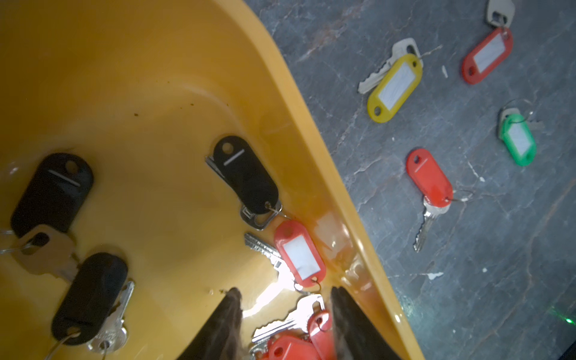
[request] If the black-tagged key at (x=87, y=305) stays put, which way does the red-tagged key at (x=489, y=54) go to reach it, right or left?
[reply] Left
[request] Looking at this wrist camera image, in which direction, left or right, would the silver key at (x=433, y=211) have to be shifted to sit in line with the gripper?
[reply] Left
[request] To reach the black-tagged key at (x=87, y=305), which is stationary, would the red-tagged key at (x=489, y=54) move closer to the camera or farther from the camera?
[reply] Closer
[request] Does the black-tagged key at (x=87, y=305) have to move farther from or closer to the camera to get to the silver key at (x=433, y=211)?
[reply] Farther
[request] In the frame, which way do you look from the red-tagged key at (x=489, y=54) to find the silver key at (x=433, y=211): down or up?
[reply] Down
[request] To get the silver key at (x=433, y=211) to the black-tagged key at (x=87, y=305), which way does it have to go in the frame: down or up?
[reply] Down
